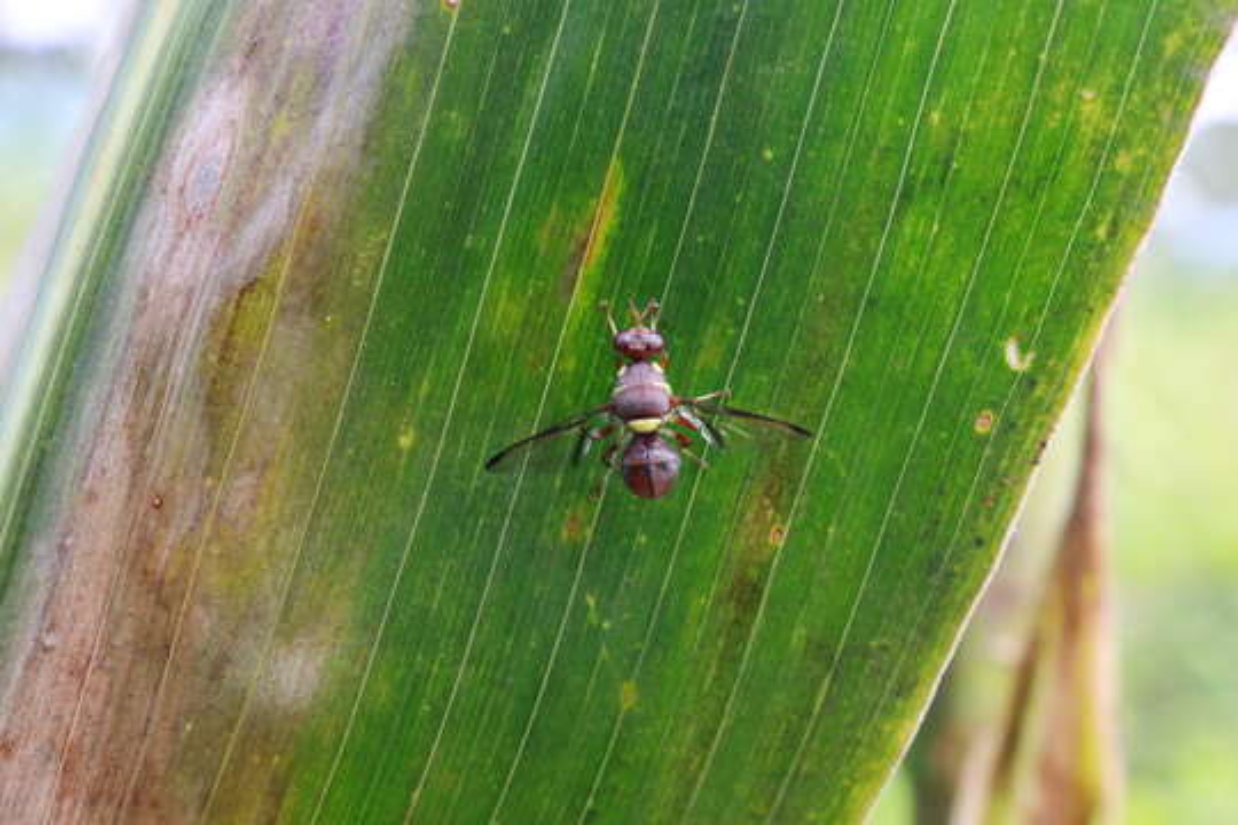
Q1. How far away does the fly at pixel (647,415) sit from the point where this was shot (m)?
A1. 0.066 m

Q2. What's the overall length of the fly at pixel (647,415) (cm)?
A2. 1.4 cm

